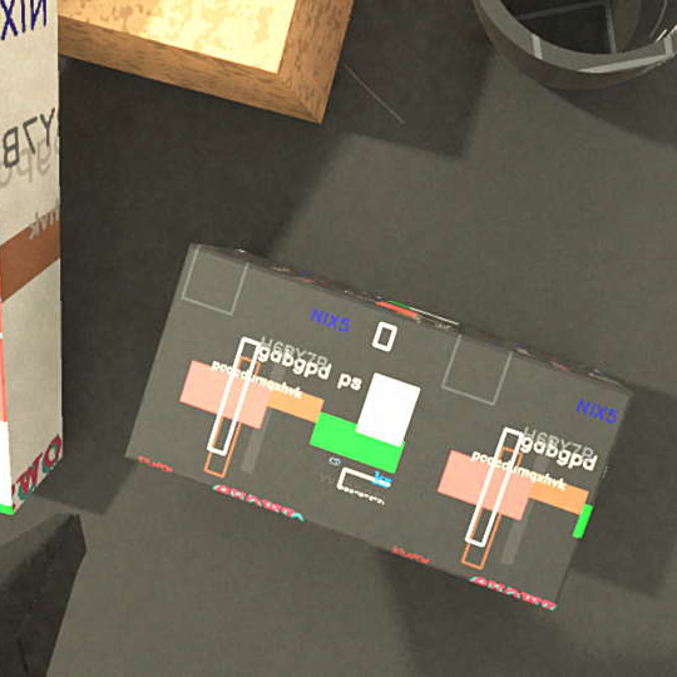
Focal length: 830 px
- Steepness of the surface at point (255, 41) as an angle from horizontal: 0°
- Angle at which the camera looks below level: 81°
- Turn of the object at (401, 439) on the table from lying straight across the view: 18°
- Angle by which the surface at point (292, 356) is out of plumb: 90°
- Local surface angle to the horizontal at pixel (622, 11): 0°
